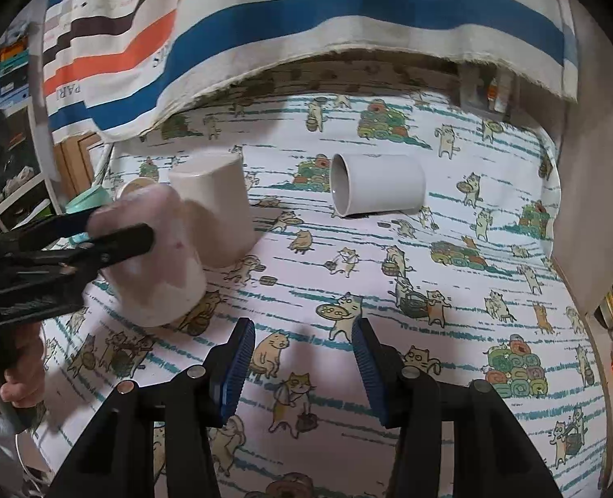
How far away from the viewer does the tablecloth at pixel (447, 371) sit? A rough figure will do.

149 millimetres

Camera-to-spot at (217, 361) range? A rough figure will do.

78 millimetres

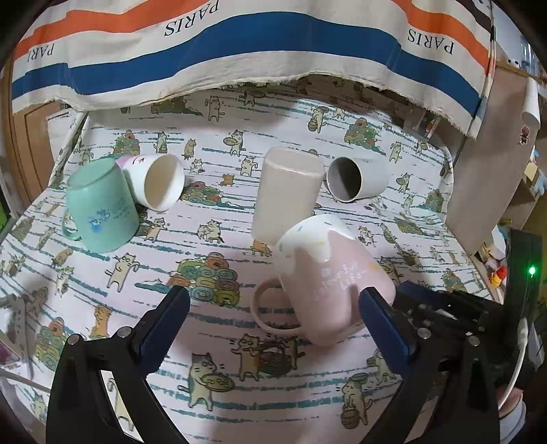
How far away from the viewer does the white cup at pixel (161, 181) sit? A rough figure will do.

276 millimetres

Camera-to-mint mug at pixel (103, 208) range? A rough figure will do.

170 millimetres

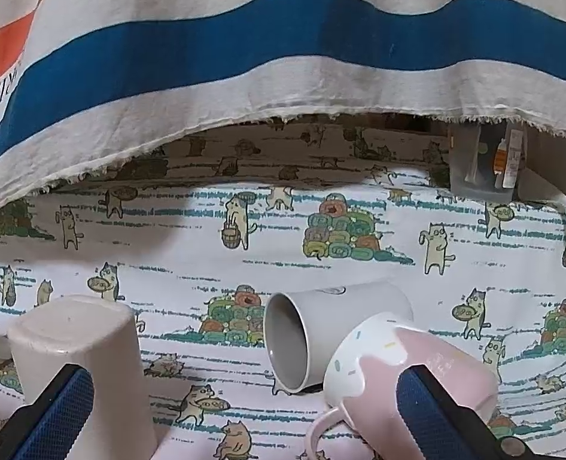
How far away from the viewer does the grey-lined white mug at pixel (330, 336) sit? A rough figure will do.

255 millimetres

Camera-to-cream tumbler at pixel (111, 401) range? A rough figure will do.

160 millimetres

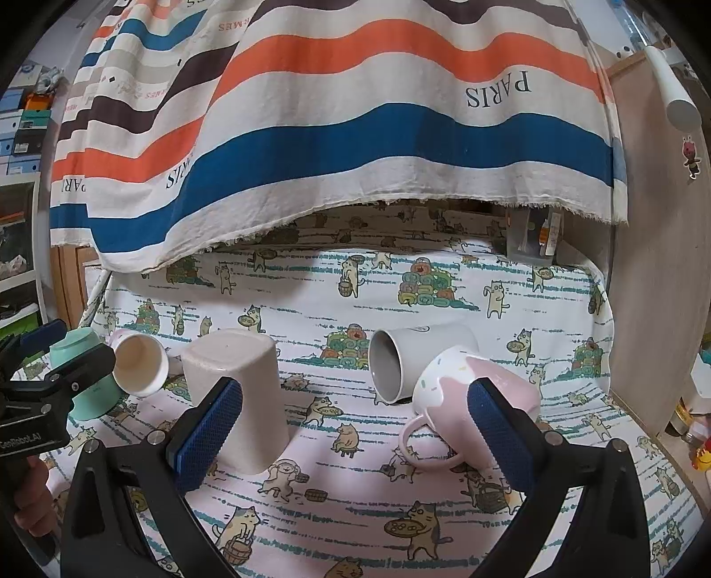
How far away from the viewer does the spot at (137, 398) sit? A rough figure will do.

238 millimetres

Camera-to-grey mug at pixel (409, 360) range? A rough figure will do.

255 millimetres

